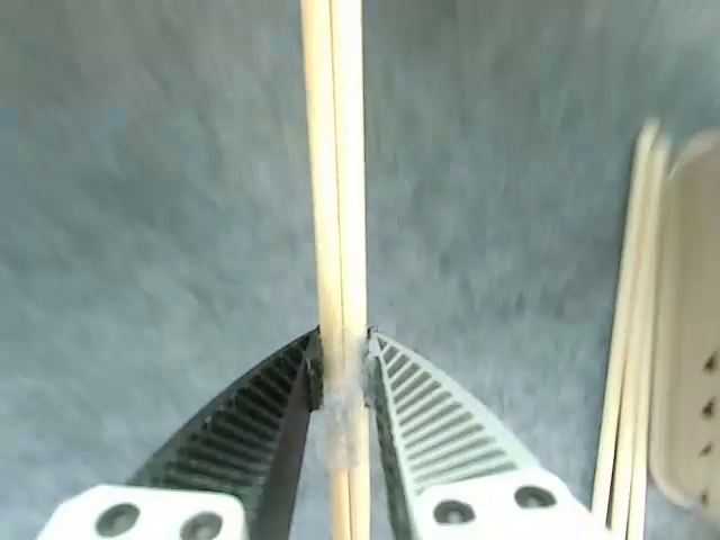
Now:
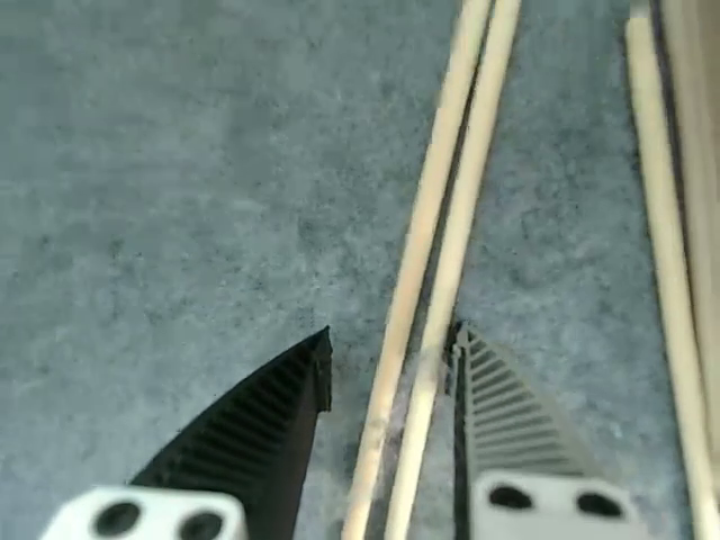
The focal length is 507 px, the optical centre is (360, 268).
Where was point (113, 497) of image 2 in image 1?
on the gripper
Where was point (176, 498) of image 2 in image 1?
on the gripper
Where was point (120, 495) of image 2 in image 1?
on the gripper
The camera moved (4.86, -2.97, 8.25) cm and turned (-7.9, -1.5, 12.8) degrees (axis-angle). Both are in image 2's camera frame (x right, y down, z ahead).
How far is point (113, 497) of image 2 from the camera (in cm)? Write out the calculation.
Same point in image 1: it moves with the camera, so can't triangulate
Estimated depth ≈ 7.5 cm
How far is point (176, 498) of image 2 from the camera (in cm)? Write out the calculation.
Same point in image 1: it moves with the camera, so can't triangulate
Estimated depth ≈ 7.4 cm
